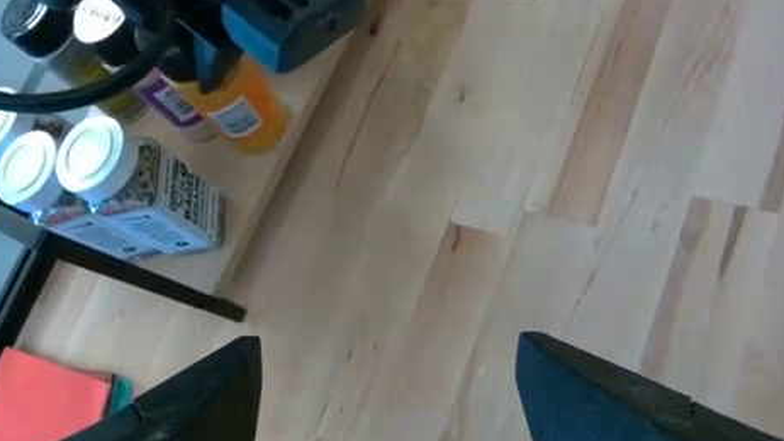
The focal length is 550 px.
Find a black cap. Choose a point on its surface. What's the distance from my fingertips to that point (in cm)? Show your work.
Where the fingertips would meet: at (383, 362), depth ≈ 11.0 cm
Black cap: at (36, 26), depth ≈ 34.8 cm
Ahead = object depth − fingertip depth = 34.8 − 11.0 = 23.8 cm
Right of the fingertips ≈ -19.9 cm
Down from the fingertips ≈ -17.3 cm
Total distance = √(ahead² + right² + down²) = √(23.8² + (-19.9)² + (-17.3)²) = 35.5 cm
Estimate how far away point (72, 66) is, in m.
0.378
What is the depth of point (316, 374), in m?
0.368
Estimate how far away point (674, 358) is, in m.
0.299
